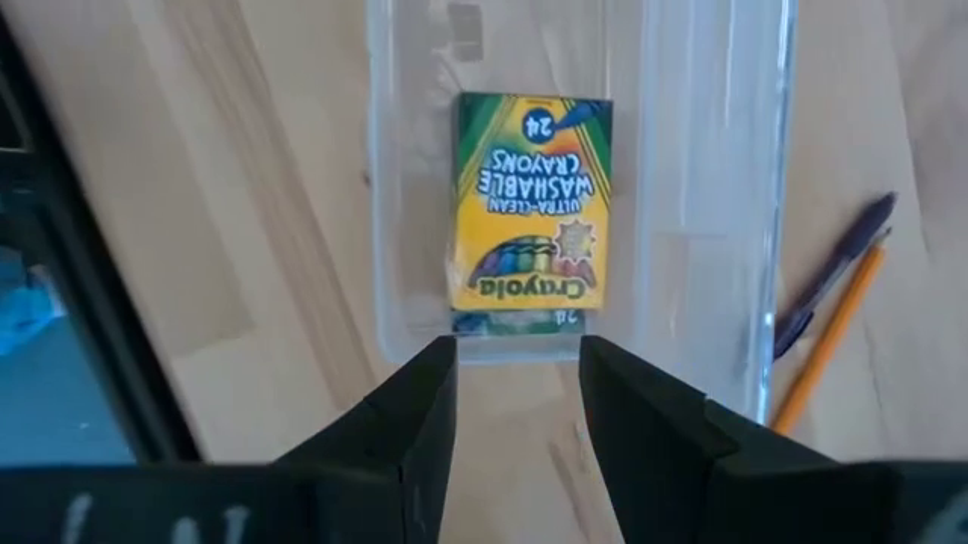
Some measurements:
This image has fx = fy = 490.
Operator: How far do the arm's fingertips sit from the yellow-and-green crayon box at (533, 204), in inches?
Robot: 5.0
